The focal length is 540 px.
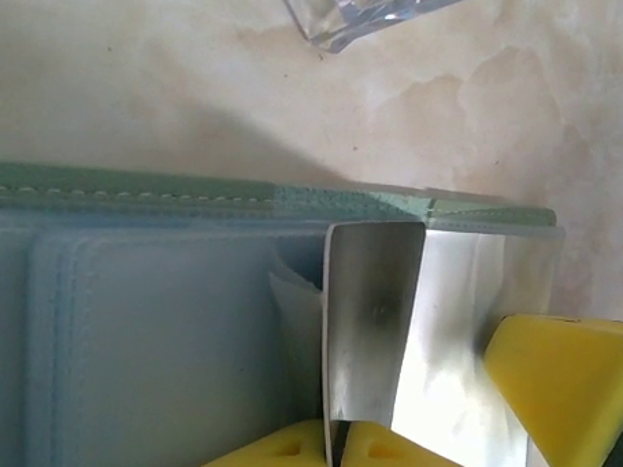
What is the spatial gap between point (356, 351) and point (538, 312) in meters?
0.09

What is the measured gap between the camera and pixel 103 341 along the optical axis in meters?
0.07

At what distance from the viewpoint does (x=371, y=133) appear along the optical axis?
0.11 meters

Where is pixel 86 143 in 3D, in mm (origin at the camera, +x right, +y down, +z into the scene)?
(-31, -12, 75)

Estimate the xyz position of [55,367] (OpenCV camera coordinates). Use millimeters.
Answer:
(-32, 17, 68)

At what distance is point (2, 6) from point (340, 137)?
5.7 cm

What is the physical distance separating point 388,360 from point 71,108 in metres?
0.08

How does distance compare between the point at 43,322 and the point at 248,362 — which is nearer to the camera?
the point at 43,322

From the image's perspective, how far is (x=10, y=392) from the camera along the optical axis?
68 millimetres

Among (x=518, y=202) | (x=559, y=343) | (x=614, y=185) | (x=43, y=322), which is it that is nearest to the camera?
(x=43, y=322)

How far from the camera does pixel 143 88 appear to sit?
0.08 meters

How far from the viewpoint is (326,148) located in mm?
102

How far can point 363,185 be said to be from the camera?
0.358 feet

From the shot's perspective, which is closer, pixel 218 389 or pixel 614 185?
pixel 218 389

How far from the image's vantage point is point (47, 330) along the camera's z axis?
0.07 metres

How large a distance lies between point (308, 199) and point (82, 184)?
0.04 metres

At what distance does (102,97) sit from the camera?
7.6 centimetres
